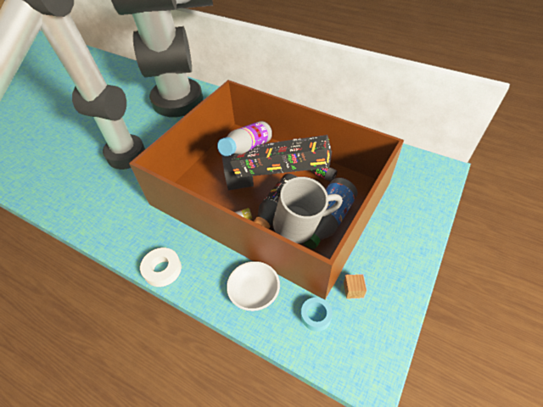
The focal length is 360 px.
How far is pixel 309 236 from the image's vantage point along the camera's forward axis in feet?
1.976

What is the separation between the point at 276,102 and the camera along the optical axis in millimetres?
755

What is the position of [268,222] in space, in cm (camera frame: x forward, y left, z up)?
(65.5, 0.5, -3.5)

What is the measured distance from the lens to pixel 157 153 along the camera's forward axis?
0.686 m

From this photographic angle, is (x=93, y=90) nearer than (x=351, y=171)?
Yes

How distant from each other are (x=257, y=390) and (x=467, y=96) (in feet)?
3.933

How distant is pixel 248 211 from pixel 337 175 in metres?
0.215

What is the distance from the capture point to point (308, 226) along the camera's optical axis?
0.555 metres

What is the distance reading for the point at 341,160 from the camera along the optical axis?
771 mm

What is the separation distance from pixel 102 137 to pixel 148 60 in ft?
0.729

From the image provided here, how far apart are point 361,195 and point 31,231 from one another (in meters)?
1.814

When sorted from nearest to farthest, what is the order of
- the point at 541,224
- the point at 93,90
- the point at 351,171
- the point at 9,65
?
1. the point at 9,65
2. the point at 93,90
3. the point at 351,171
4. the point at 541,224

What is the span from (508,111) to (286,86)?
6.429 ft

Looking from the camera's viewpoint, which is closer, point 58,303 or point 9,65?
point 9,65

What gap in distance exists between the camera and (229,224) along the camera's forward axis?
59.1 centimetres

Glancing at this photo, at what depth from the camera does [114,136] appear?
2.453ft

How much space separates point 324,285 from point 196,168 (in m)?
0.398

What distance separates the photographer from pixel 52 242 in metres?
1.800

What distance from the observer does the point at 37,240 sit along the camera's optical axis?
5.948 feet

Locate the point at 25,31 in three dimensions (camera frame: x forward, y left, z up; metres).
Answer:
(0.540, 0.370, 0.259)

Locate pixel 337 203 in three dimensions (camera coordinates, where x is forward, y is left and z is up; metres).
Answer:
(0.589, -0.108, 0.001)

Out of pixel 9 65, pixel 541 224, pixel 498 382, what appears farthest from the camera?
pixel 541 224
